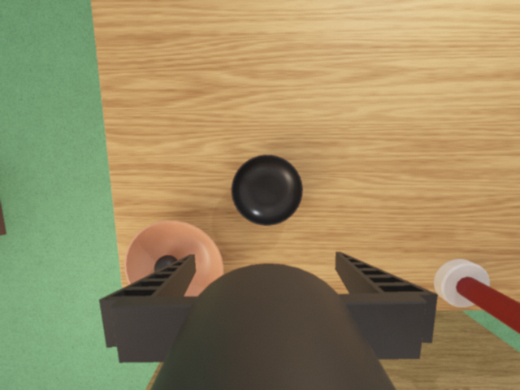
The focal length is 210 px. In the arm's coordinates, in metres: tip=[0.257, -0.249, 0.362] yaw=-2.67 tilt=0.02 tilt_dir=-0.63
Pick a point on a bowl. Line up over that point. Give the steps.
Bowl: at (266, 190)
Where the gripper would land: (264, 198)
Error right in the picture ≈ 0.006 m
Error up in the picture ≈ 0.015 m
Picture right, in the arm's axes = (cos(yaw), sin(yaw)) = (cos(-2.67), sin(-2.67)) = (-0.891, -0.454)
Picture up, in the arm's axes = (-sin(yaw), cos(yaw)) = (0.454, -0.891)
Move = error right · picture right + error up · picture up = 0.006 · (-0.891, -0.454) + 0.015 · (0.454, -0.891) = (0.001, -0.016) m
New position = tip + move = (0.257, -0.249) + (0.001, -0.016) = (0.258, -0.265) m
Length of the move = √(0.001² + (-0.016)²) = 0.016 m
Lined up to begin with (within 0.02 m)? 0.016 < 0.02, so yes
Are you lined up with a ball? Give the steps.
Ball: at (164, 262)
Where the gripper would land: (264, 198)
Error right in the picture ≈ -0.181 m
Error up in the picture ≈ -0.106 m
Picture right, in the arm's axes = (cos(yaw), sin(yaw)) = (cos(-2.67), sin(-2.67)) = (-0.891, -0.454)
Picture up, in the arm's axes = (-sin(yaw), cos(yaw)) = (0.454, -0.891)
Move = error right · picture right + error up · picture up = -0.181 · (-0.891, -0.454) + (-0.106) · (0.454, -0.891) = (0.113, 0.177) m
New position = tip + move = (0.257, -0.249) + (0.113, 0.177) = (0.370, -0.072) m
Length of the move = √(0.113² + 0.177²) = 0.210 m
Lined up (within 0.02 m)? 0.210 ≥ 0.02, so no
